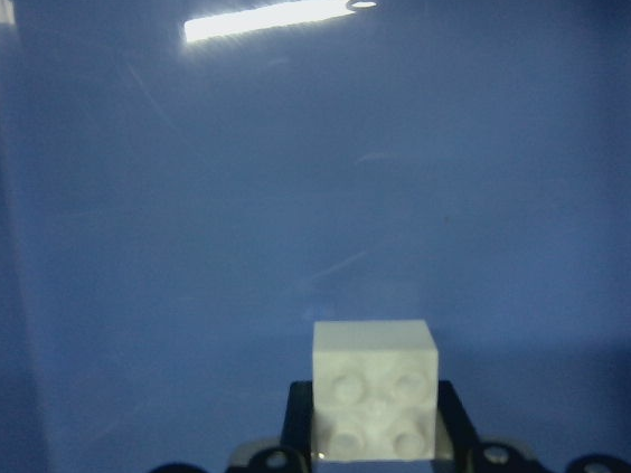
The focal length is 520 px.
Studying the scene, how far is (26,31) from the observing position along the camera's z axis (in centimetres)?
18.2

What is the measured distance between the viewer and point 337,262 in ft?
0.575

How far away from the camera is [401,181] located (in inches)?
6.64

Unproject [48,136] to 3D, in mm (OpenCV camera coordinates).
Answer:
(-94, -35, 186)

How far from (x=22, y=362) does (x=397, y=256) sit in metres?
0.143

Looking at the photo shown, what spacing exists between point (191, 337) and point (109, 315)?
3.2 cm

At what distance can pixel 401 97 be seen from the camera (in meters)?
0.165

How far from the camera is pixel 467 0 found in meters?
0.159

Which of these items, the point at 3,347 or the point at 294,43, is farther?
the point at 3,347

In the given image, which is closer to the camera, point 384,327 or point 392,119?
point 384,327

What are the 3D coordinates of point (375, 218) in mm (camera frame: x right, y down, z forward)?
(20, -6, 171)

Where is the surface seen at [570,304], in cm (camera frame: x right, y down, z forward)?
(8.2, 2.2, 16.5)

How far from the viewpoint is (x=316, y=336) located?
0.143 m

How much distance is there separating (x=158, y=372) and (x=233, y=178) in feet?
0.249

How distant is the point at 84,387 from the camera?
19.6 centimetres

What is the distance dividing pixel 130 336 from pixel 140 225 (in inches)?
1.60

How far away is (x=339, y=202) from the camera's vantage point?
173 mm

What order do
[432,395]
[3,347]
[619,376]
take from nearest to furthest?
[432,395]
[619,376]
[3,347]

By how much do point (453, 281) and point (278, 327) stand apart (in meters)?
0.062

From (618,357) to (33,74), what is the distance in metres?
0.219

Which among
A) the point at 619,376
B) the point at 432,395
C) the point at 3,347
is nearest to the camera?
the point at 432,395

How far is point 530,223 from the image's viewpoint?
164mm

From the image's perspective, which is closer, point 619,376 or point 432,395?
point 432,395
